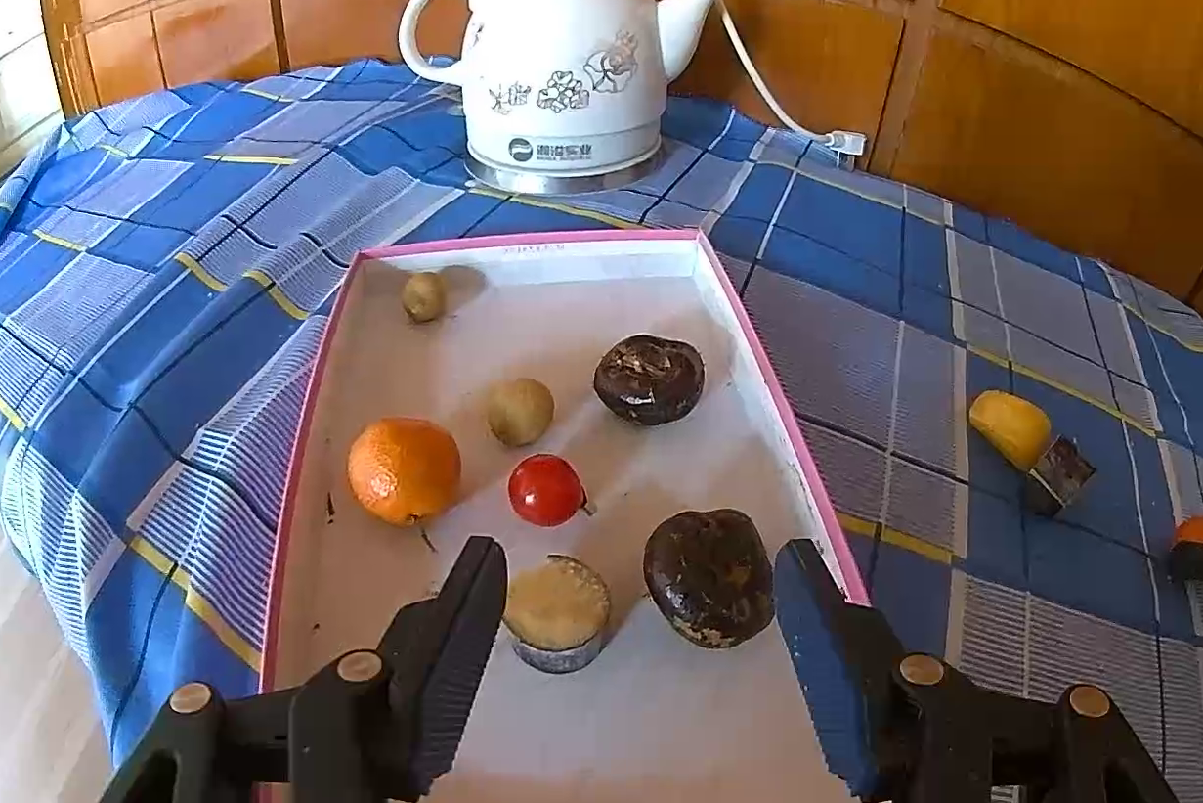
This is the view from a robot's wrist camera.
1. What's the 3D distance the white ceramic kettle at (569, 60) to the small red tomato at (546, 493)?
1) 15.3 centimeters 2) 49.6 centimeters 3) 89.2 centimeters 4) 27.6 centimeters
4) 27.6 centimeters
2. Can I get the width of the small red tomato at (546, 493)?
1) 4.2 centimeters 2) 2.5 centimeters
2) 2.5 centimeters
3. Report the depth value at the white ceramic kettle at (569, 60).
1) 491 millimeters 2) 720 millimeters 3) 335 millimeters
3) 335 millimeters
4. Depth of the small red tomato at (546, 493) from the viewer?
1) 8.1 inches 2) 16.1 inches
1) 8.1 inches
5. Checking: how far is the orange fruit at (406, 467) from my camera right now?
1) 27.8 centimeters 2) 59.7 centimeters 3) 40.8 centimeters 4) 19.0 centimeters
4) 19.0 centimeters
